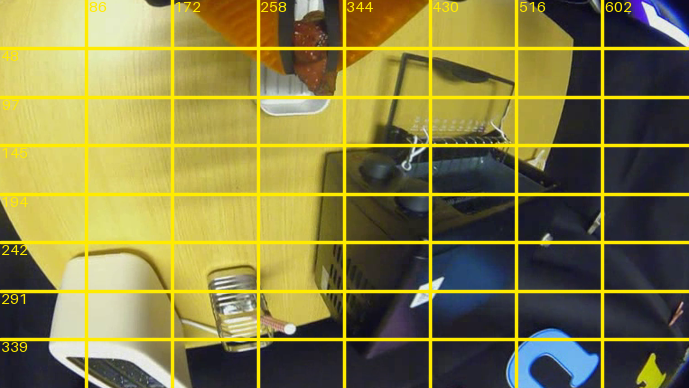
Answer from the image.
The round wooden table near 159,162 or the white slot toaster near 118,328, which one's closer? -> the white slot toaster
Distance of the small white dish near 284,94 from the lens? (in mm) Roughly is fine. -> 276mm
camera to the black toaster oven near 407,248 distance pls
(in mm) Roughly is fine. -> 237mm
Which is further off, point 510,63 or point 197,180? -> point 510,63
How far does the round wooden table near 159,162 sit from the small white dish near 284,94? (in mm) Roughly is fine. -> 153mm
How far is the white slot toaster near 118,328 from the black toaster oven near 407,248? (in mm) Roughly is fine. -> 273mm
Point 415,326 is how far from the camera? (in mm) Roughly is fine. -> 324mm
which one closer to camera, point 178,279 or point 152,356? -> point 152,356
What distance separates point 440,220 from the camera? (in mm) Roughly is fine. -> 248mm
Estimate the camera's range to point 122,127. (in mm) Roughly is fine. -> 220mm
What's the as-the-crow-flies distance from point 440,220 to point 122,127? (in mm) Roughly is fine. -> 314mm
